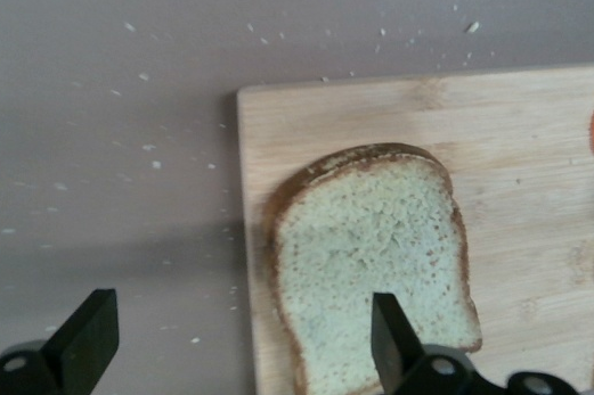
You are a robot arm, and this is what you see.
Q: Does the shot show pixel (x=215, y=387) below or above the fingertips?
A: below
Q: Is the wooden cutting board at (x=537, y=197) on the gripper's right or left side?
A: right
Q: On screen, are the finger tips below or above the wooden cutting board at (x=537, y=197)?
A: below
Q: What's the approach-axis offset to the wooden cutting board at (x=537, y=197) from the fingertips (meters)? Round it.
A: 0.10
